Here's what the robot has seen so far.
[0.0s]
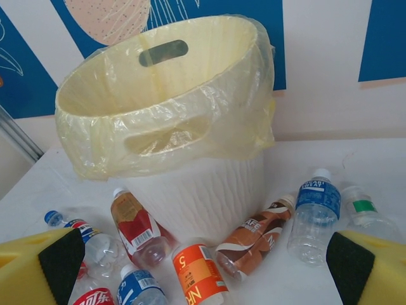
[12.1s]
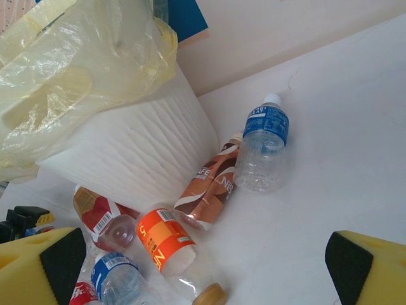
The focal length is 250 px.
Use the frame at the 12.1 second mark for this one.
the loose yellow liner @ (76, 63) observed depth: 20.6cm
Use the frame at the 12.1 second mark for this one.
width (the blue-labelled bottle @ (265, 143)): 6.3cm
